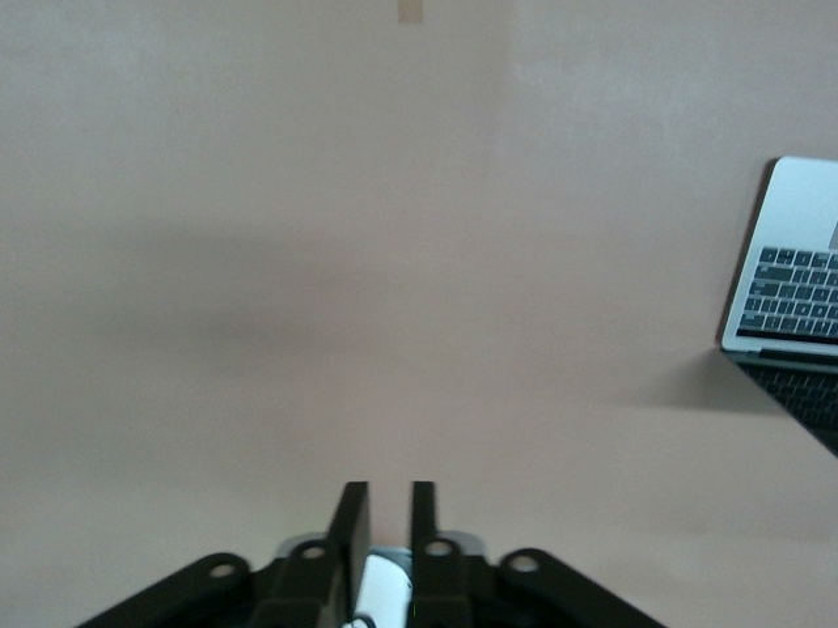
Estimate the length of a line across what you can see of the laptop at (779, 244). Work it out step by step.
Real size ≈ 24.6 cm
Endpoints: (779, 158), (779, 403)
Size in pixels = 403 − 158 = 245 px
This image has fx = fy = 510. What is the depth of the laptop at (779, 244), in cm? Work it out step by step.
Distance from the camera = focal length × real size ÷ size in pixels = 510 × 24.6 ÷ 245 = 51.2 cm
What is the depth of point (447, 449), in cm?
62.8
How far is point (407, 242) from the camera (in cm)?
54.7
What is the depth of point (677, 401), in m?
0.603
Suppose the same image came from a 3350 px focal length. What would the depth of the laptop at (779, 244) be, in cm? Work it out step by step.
Distance from the camera = focal length × real size ÷ size in pixels = 3350 × 24.6 ÷ 245 = 336.4 cm
